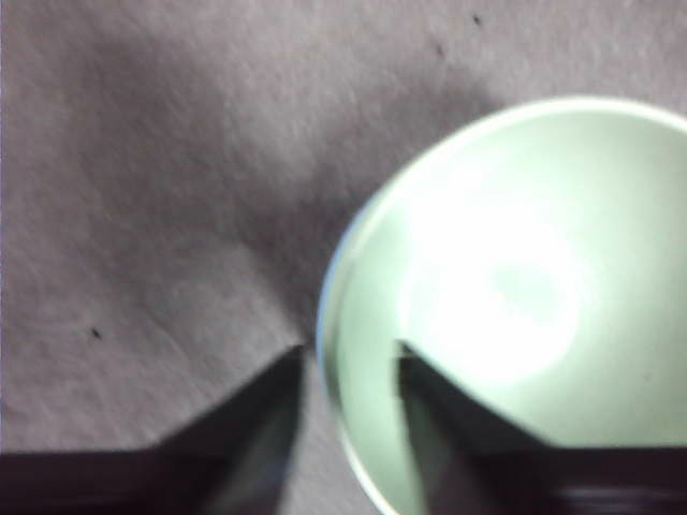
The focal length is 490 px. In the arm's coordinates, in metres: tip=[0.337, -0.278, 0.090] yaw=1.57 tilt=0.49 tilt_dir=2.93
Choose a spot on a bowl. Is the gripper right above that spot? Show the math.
Bowl: pixel (515, 290)
Going straight down, the gripper lands at: (344, 351)
Gap right in the image ≈ 0.078 m
Gap up in the image ≈ 0.022 m
Image right, in the arm's axes = (cos(yaw), sin(yaw)) = (cos(1.57), sin(1.57)) = (0.001, 1.000)
Image up, in the arm's axes = (-sin(yaw), cos(yaw)) = (-1.000, 0.001)
Move = gap right × image right + gap up × image up = 0.078 × (0.001, 1.000) + 0.022 × (-1.000, 0.001) = (-0.022, 0.078) m
Target = tip + move = (0.337, -0.278) + (-0.022, 0.078) = (0.315, -0.200) m
Length of the move = √((-0.022)² + 0.078²) = 0.081 m
Lined up (within 0.02 m)? 0.081 ≥ 0.02, so no
